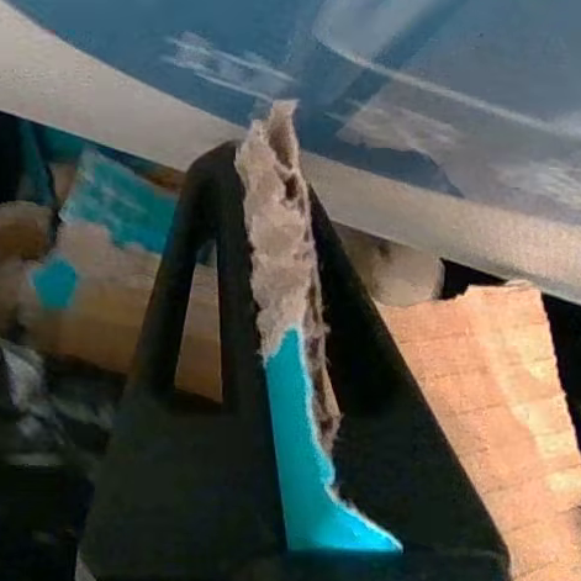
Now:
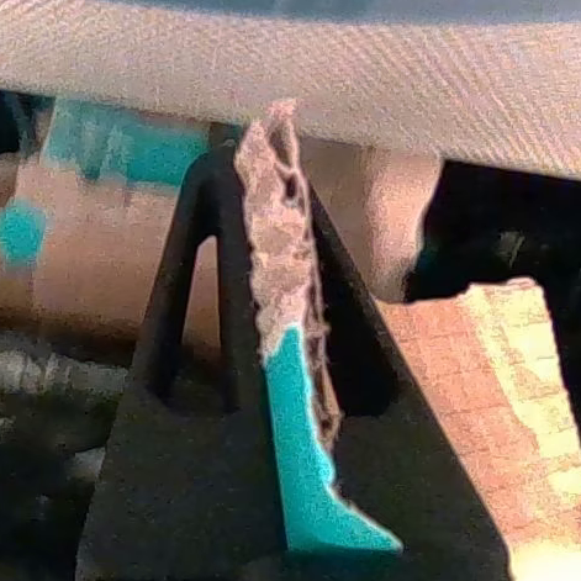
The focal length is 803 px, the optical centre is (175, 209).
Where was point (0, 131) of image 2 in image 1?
[15, 177]
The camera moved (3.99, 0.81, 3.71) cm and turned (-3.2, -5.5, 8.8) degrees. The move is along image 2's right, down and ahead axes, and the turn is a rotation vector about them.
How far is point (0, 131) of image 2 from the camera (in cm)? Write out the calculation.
Same point in image 1: (15, 177)
Lens distortion: small
Corrected for the turn = (15, 177) rotated by (3.2, 5.5, -8.8) degrees = (87, 152)
Shift in x = 87 - 0 = 87 px
Pixels from centre = 87 - 175 = -88 px
Depth = (focal length × move right - pixels from centre × move ahead) / shift = (803 × 3.99 - (-88) × 3.71) / 87 = (3203.97 - (-326.48)) / 87 = 3530.45 / 87 = 40.6 cm
